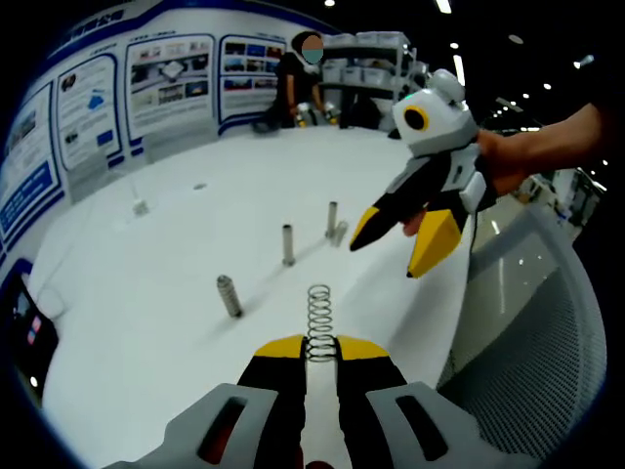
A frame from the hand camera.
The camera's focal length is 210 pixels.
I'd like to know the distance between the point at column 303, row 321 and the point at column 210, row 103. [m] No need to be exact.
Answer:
2.4 m
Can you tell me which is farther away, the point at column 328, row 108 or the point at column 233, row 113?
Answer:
the point at column 233, row 113
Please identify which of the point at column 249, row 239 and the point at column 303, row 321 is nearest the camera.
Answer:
the point at column 303, row 321
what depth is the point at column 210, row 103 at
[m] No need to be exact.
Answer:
1.6 m
